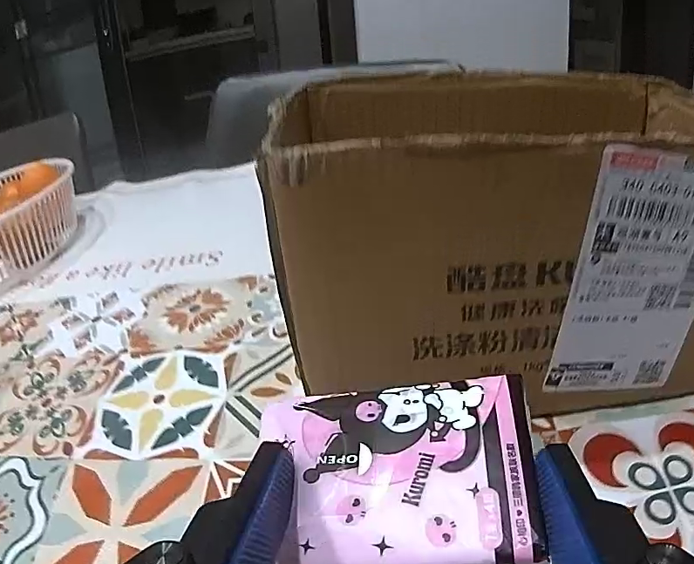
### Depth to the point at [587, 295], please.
216 millimeters

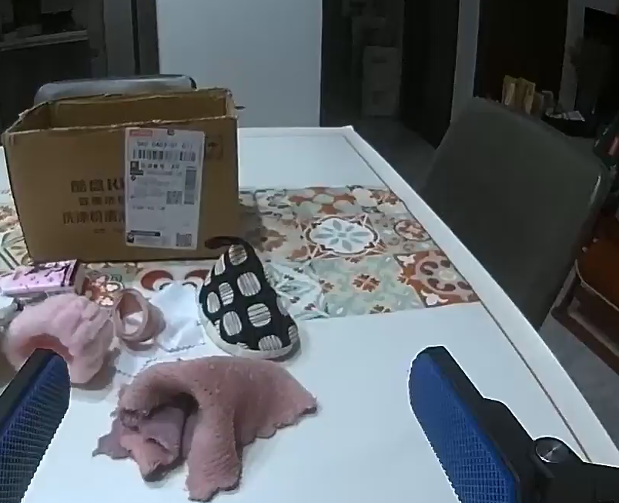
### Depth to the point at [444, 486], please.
271 millimeters

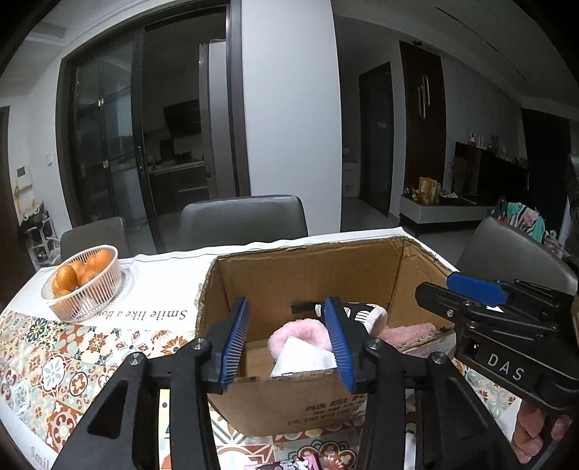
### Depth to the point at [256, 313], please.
267 millimeters

